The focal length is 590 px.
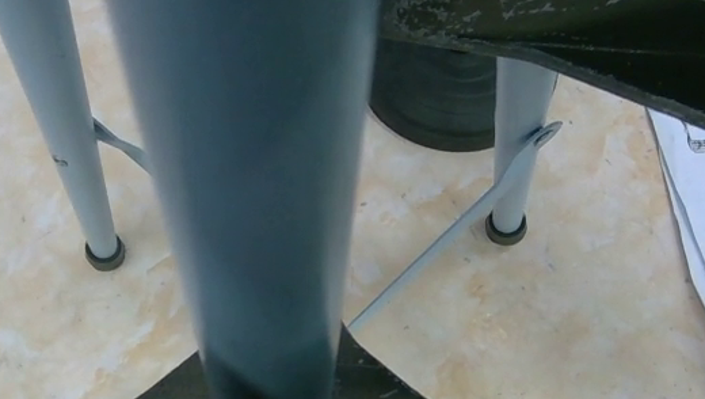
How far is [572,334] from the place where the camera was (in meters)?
0.296

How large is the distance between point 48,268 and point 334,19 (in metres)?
0.303

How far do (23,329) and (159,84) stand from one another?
0.967 feet

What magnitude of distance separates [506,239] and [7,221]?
0.880 ft

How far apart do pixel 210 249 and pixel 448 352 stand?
0.256 metres

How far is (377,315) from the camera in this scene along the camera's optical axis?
294mm

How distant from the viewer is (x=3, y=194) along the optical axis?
0.309 meters

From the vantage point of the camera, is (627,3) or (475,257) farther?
(475,257)

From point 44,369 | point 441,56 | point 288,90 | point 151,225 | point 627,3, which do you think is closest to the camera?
point 288,90

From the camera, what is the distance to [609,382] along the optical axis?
28.7 cm

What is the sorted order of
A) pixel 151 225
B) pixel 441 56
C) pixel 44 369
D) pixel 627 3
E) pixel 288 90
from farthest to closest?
pixel 441 56 → pixel 151 225 → pixel 44 369 → pixel 627 3 → pixel 288 90

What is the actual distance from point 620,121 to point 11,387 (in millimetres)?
353

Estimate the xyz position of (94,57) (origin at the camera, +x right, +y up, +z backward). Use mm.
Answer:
(-159, 88, -349)

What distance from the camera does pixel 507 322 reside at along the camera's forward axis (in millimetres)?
296

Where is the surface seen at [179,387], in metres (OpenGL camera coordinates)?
(-0.026, -0.028, -0.083)

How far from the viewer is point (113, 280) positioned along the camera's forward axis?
0.293m

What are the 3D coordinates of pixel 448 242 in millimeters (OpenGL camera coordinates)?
(48, -23, -312)

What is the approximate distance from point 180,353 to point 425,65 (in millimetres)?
201

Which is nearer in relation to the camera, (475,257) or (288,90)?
(288,90)

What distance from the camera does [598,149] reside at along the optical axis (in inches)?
13.33

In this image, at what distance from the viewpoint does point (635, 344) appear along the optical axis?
11.63 inches

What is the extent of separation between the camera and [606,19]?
0.097 meters

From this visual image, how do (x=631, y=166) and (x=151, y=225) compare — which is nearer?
(x=151, y=225)
